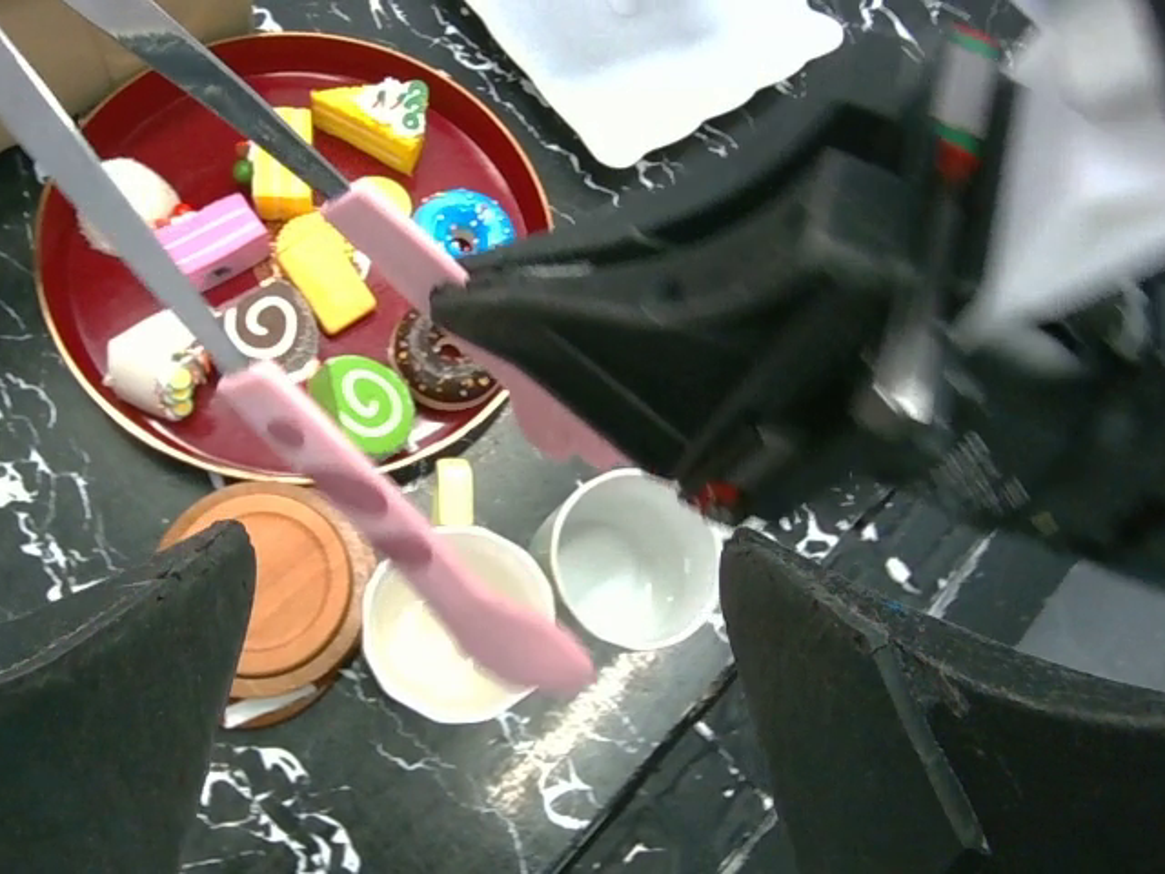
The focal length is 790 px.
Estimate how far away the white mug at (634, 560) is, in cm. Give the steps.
Real size ≈ 8.7 cm
Opposite edges: (570, 496), (700, 626)
Apparent size = sqrt((700 - 570)^2 + (626 - 496)^2) = 184 px
Depth = focal length * real size / apparent size = 790 * 8.7 / 184 = 37.4 cm
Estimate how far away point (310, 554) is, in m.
0.398
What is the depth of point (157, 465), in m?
0.439
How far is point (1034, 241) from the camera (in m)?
0.111
